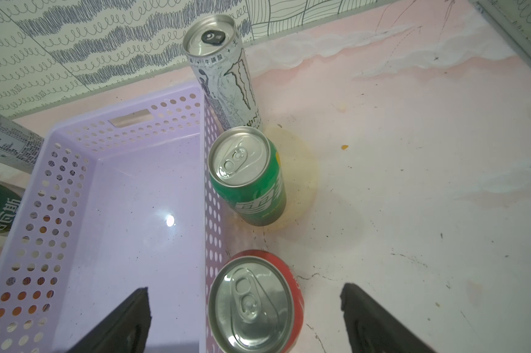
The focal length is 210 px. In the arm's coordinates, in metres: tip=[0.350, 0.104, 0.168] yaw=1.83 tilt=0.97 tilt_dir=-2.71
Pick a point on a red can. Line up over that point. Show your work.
Red can: at (255, 308)
Where the gripper would land: (260, 297)
Error right in the picture ~ -0.004 m
Error up in the picture ~ -0.006 m
Picture right, in the arm's axes = (cos(yaw), sin(yaw)) = (cos(1.83), sin(1.83)) = (-0.256, 0.967)
Picture up, in the arm's axes = (-sin(yaw), cos(yaw)) = (-0.967, -0.256)
Move = error right * picture right + error up * picture up = -0.004 * (-0.256, 0.967) + (-0.006) * (-0.967, -0.256) = (0.007, -0.002) m
Goal = tip + move = (0.350, 0.104) + (0.007, -0.002) = (0.357, 0.102) m
Distance to move = sqrt(0.007**2 + (-0.002)**2) = 0.007 m
Lined up before moving (within 0.02 m)? 0.007 < 0.02, so yes
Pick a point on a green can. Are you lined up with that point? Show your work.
Green can: at (247, 178)
Where the gripper would land: (260, 297)
Error right in the picture ~ -0.008 m
Error up in the picture ~ 0.078 m
Picture right, in the arm's axes = (cos(yaw), sin(yaw)) = (cos(1.83), sin(1.83)) = (-0.256, 0.967)
Picture up, in the arm's axes = (-sin(yaw), cos(yaw)) = (-0.967, -0.256)
Move = error right * picture right + error up * picture up = -0.008 * (-0.256, 0.967) + 0.078 * (-0.967, -0.256) = (-0.073, -0.028) m
Goal = tip + move = (0.350, 0.104) + (-0.073, -0.028) = (0.277, 0.076) m
Distance to move = sqrt((-0.073)**2 + (-0.028)**2) = 0.078 m
Lined up (within 0.02 m)? 0.078 >= 0.02, so no
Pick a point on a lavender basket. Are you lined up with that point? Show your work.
Lavender basket: at (48, 223)
Where the gripper would land: (260, 297)
Error right in the picture ~ -0.306 m
Error up in the picture ~ 0.082 m
Picture right, in the arm's axes = (cos(yaw), sin(yaw)) = (cos(1.83), sin(1.83)) = (-0.256, 0.967)
Picture up, in the arm's axes = (-sin(yaw), cos(yaw)) = (-0.967, -0.256)
Move = error right * picture right + error up * picture up = -0.306 * (-0.256, 0.967) + 0.082 * (-0.967, -0.256) = (-0.001, -0.317) m
Goal = tip + move = (0.350, 0.104) + (-0.001, -0.317) = (0.349, -0.213) m
Distance to move = sqrt((-0.001)**2 + (-0.317)**2) = 0.317 m
Lined up (within 0.02 m)? 0.317 >= 0.02, so no
